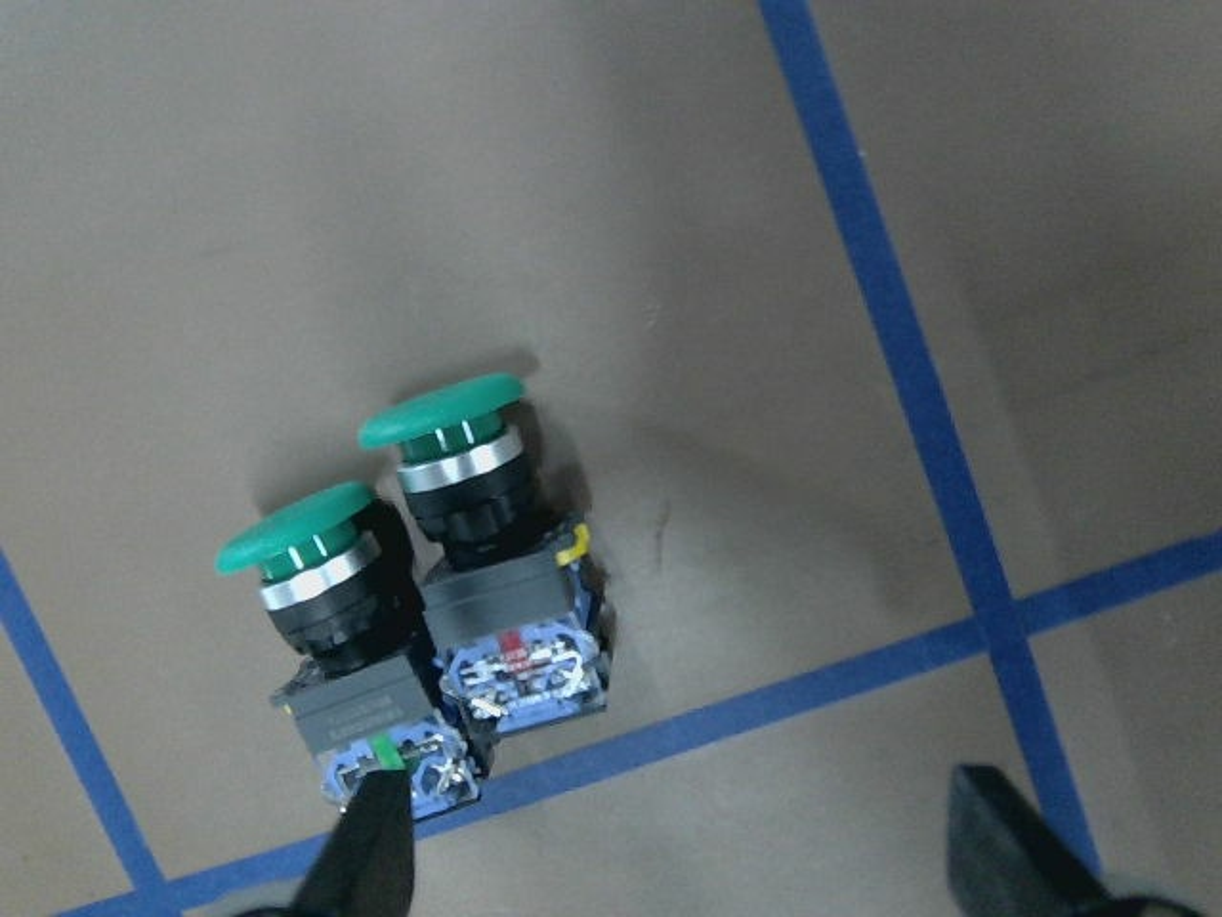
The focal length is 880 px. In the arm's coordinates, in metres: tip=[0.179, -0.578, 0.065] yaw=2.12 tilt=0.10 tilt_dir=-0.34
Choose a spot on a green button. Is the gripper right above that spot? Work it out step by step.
Green button: at (312, 530)
Spot straight below the gripper: (685, 644)
Error right in the image ≈ -0.082 m
Error up in the image ≈ 0.037 m
Image right, in the arm's axes = (cos(yaw), sin(yaw)) = (cos(2.12), sin(2.12)) = (-0.522, 0.853)
Image up, in the arm's axes = (-sin(yaw), cos(yaw)) = (-0.853, -0.522)
Move = error right · image right + error up · image up = -0.082 · (-0.522, 0.853) + 0.037 · (-0.853, -0.522) = (0.011, -0.089) m
Goal = tip + move = (0.179, -0.578) + (0.011, -0.089) = (0.190, -0.667) m
Distance to move = √(0.011² + (-0.089)²) = 0.090 m
Lined up (within 0.02 m)? 0.090 ≥ 0.02, so no
